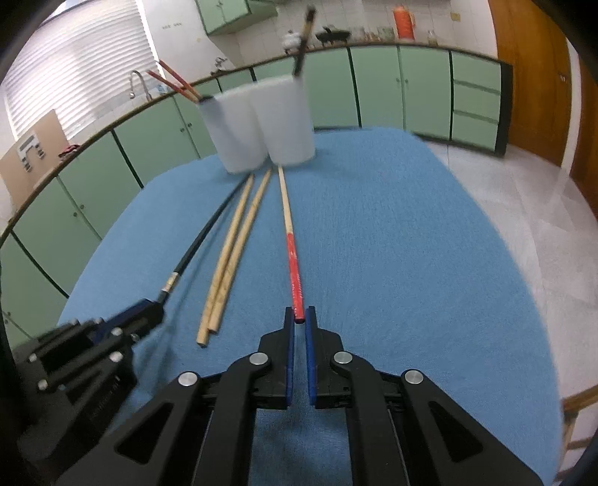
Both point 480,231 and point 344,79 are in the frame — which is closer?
point 480,231

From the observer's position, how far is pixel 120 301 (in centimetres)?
19.5

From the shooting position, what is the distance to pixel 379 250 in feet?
0.561

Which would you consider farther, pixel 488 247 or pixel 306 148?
pixel 306 148

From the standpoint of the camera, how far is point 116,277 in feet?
0.746

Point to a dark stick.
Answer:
(303, 39)

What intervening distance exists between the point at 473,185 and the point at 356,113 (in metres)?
1.057

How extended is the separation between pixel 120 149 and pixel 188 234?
1332 mm

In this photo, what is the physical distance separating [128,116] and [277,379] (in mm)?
1596

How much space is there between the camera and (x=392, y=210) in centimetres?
19.9

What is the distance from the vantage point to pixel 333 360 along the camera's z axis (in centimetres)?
7.6

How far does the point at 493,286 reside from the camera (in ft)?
0.404

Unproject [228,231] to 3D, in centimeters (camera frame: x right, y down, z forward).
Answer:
(-7.3, -2.4, 22.9)

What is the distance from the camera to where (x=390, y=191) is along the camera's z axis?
0.219 m

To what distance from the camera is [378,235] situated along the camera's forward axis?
0.182m

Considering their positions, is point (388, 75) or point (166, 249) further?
point (388, 75)

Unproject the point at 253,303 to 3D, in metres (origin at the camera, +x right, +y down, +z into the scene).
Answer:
(-0.033, 0.036, 0.162)

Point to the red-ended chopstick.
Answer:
(292, 261)

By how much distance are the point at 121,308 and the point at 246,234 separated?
0.162m
